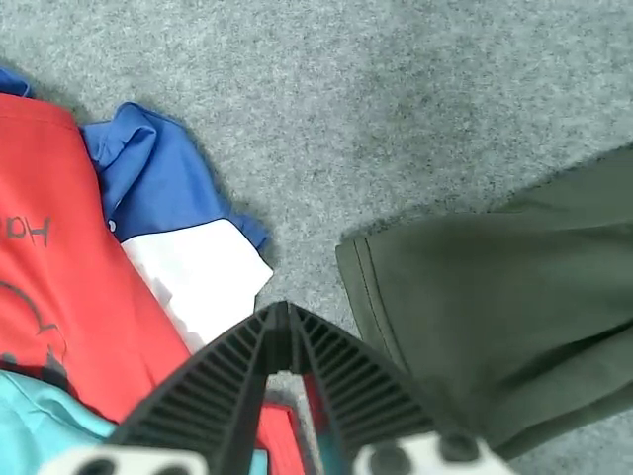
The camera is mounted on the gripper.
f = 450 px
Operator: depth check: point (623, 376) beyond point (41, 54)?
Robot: no
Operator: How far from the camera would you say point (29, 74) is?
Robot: approx. 0.294 metres
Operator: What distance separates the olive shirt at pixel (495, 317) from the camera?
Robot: approx. 0.263 metres
